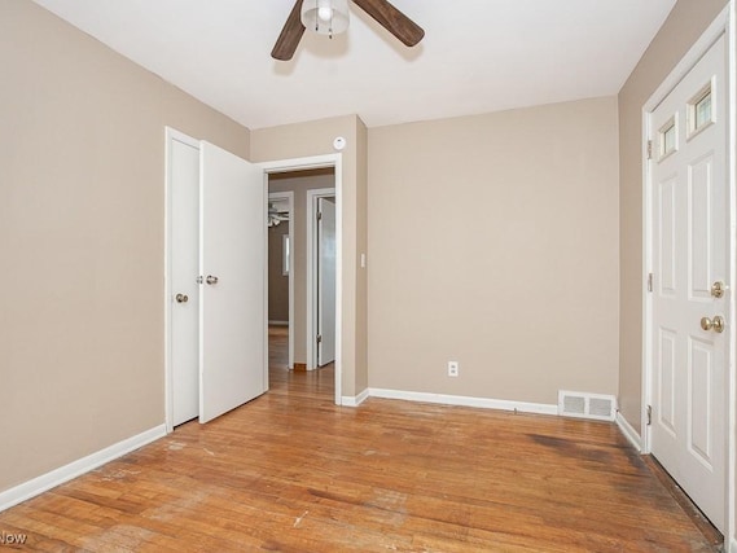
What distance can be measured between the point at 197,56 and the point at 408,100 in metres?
1.47

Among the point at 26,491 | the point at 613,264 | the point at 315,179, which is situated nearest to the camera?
the point at 26,491

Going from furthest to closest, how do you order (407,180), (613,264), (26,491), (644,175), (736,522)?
(407,180) > (613,264) > (644,175) > (26,491) > (736,522)

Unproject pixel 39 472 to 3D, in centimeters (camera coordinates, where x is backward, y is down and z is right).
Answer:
(-185, 97, -163)

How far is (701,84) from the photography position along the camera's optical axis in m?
1.66

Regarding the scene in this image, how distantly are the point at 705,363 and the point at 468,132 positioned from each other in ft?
7.40

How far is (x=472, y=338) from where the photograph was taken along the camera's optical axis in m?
3.10

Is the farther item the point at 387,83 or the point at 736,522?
the point at 387,83

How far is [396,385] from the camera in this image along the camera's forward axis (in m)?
3.31

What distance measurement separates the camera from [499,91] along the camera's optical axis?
2.71 m

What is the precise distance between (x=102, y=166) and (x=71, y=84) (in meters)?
0.43

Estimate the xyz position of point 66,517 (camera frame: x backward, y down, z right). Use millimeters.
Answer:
(-1661, 1075, -1345)

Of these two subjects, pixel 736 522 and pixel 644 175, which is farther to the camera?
pixel 644 175

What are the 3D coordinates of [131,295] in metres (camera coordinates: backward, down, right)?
(-2.33, 0.12, -1.48)

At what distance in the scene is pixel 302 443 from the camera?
7.93 feet

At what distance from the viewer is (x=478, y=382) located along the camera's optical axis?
3.08m

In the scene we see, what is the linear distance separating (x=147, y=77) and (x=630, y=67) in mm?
3144

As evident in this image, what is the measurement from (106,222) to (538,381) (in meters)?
3.18

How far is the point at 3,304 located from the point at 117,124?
1.18 metres

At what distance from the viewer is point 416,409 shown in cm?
304

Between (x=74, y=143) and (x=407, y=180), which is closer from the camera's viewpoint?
(x=74, y=143)

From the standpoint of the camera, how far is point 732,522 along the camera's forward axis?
1388 mm

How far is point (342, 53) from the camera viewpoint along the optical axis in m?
2.27
